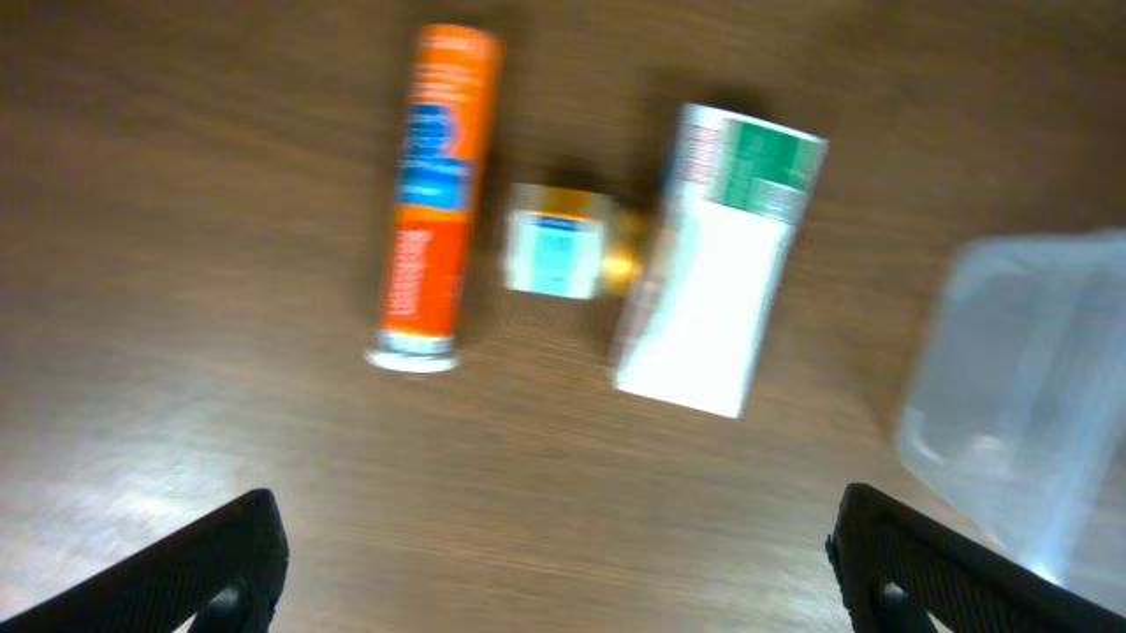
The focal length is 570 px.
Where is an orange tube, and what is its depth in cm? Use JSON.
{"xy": [460, 51], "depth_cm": 22.0}
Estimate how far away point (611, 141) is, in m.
0.25
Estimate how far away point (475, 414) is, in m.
0.27
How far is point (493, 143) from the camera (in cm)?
25.3
